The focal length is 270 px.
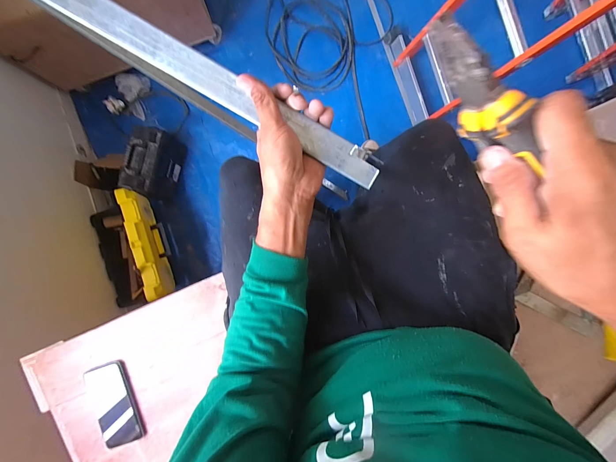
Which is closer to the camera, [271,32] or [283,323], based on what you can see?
[283,323]

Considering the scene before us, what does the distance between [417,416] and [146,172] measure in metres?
1.094

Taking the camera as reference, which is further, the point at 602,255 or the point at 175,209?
the point at 175,209

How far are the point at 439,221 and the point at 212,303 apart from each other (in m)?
0.429

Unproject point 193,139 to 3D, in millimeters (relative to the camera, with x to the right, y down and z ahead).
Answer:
(-496, -395, 1183)

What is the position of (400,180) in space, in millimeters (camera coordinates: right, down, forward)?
(163, -88, 481)

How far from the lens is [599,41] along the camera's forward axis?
3.416 feet

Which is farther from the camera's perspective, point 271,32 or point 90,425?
point 271,32

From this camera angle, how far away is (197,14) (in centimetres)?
97.6

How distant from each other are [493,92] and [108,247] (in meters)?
1.298

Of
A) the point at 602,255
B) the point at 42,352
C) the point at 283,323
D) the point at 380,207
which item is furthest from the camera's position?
the point at 42,352

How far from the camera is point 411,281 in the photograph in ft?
1.333

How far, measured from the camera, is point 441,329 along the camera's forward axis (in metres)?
0.327

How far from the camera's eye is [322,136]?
0.327 m

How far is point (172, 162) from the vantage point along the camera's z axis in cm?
111.6

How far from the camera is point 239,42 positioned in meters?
1.184

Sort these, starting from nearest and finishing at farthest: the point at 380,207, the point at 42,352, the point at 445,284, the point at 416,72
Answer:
the point at 445,284 < the point at 380,207 < the point at 42,352 < the point at 416,72

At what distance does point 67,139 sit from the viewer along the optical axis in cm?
106.5

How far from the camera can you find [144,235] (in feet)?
3.023

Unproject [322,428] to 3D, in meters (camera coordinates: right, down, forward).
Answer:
(0.014, 0.194, 0.269)

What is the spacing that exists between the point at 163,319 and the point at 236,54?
3.701 feet

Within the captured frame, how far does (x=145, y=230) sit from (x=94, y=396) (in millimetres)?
543

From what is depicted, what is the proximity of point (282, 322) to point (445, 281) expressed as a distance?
0.809 feet
